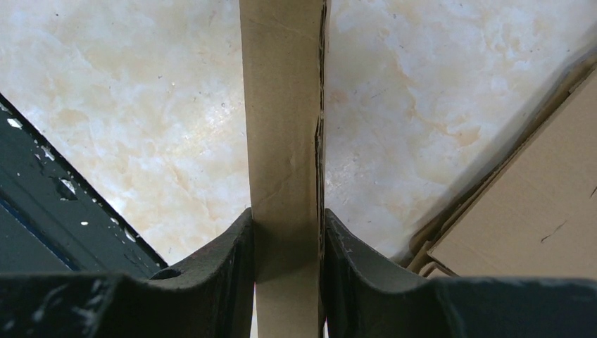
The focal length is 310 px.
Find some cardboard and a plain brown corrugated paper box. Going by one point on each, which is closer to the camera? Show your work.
Cardboard: at (282, 24), depth ~ 10.5 cm
Plain brown corrugated paper box: at (523, 234), depth ~ 23.5 cm
Depths: 10.5 < 23.5
Answer: cardboard
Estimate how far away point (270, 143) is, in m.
0.116
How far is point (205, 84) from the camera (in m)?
0.236
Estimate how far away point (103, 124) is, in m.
0.244
